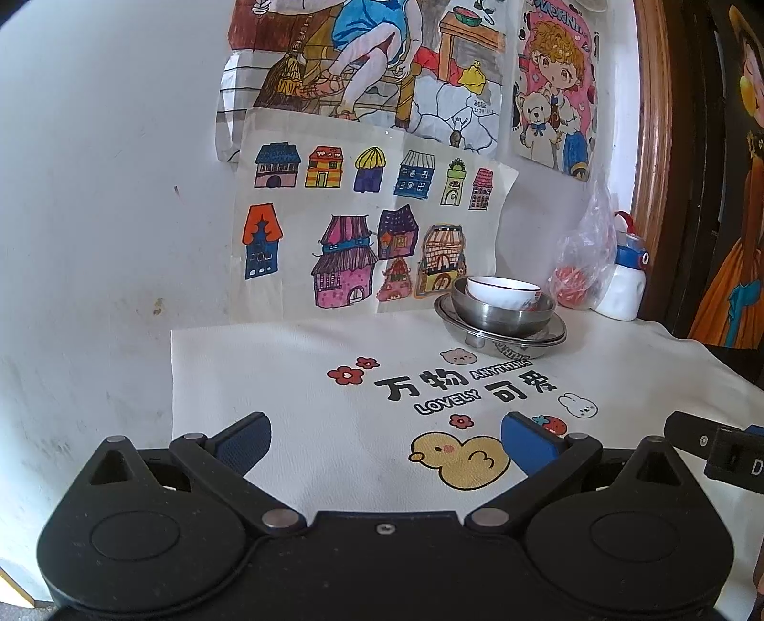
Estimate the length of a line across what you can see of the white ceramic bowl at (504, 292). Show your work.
Real size: about 8.3 cm
Edge pixels: (466, 285), (537, 300)
Size in pixels = sqrt((537 - 466)^2 + (300 - 285)^2) = 73 px
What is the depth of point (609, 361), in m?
0.400
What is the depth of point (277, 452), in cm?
21.6
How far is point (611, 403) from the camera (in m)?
0.307
